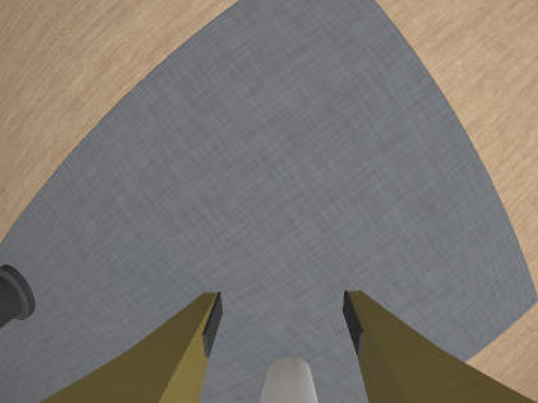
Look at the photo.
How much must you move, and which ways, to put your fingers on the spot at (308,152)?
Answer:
1.1 inches to the right / 1.6 inches up / 8.1 inches forward
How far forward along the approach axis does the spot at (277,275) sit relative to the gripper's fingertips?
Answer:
8.2 inches
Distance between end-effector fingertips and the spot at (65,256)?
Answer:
14.3 inches
